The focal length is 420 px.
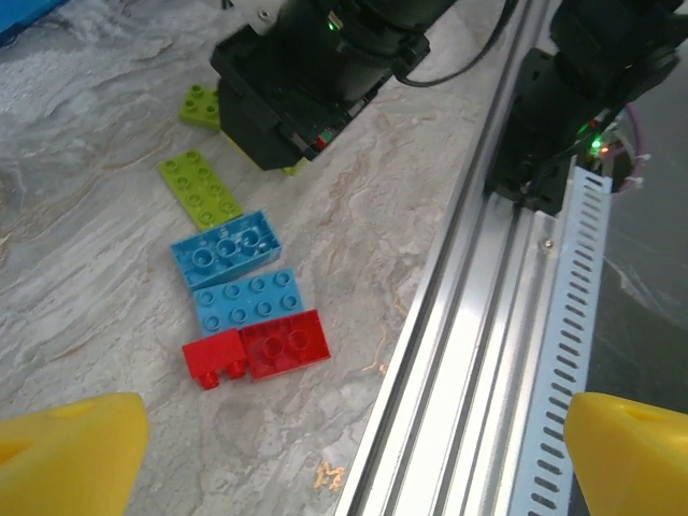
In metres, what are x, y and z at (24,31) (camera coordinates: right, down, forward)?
(-0.255, -0.178, 0.328)

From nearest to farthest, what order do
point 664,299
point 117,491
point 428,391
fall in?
point 117,491 → point 428,391 → point 664,299

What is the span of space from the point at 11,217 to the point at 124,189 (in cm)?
6.9

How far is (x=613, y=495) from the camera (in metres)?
0.077

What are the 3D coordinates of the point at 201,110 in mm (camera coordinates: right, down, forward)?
(-114, -115, 325)

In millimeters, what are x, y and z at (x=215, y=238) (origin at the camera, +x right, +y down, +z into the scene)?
(-88, -14, 277)

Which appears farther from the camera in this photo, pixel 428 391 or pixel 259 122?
pixel 428 391

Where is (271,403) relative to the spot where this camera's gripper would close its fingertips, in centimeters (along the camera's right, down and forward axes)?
(-4.9, 5.5, 16.7)

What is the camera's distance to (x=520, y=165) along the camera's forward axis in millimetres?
372

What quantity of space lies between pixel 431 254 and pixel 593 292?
14.3cm

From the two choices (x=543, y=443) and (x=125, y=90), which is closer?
(x=543, y=443)

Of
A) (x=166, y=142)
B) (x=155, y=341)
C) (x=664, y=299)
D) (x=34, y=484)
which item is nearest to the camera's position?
(x=34, y=484)

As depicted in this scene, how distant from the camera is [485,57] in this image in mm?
436

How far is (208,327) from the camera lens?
24.8 cm

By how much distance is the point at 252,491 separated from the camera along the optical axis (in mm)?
239

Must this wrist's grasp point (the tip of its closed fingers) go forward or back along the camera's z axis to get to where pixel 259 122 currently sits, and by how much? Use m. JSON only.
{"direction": "forward", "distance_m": 0.117}

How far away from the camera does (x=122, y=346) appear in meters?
0.255

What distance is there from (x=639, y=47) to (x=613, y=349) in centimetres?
21.9

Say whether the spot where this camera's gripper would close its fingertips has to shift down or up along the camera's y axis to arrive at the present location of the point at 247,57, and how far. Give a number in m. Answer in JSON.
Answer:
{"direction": "up", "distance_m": 0.130}

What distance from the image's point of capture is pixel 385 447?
0.264 metres

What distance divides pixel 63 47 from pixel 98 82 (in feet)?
0.142

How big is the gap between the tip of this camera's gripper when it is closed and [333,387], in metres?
0.186

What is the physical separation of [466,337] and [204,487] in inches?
7.68

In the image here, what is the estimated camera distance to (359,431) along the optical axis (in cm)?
26.5

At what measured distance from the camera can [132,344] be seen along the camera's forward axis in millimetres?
257

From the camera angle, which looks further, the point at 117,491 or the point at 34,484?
the point at 117,491

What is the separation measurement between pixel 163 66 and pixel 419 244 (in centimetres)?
25.5
